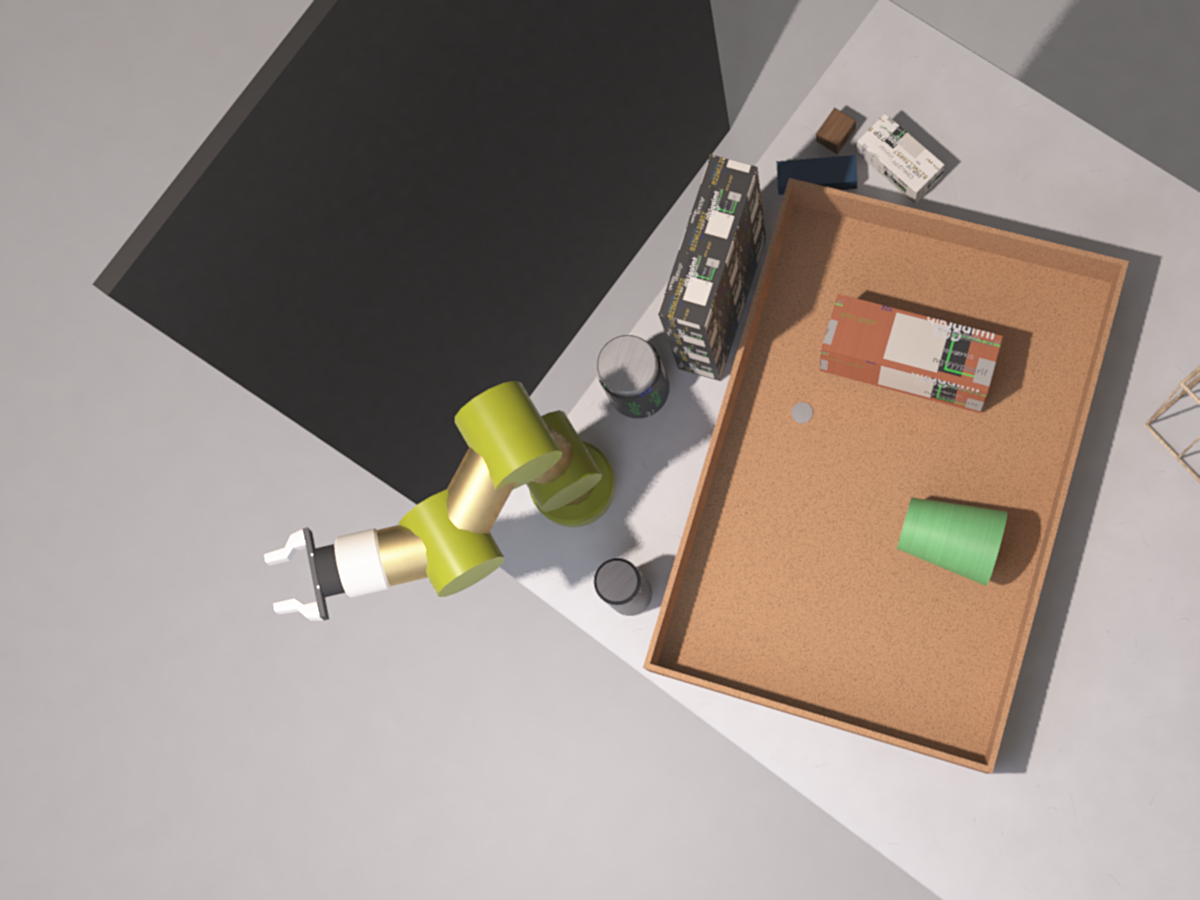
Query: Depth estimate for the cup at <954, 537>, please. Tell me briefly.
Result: About 1.92 meters from the camera.
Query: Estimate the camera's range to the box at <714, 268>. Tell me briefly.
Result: Looks like 1.84 meters.
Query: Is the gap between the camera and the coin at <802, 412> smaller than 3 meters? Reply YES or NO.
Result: YES
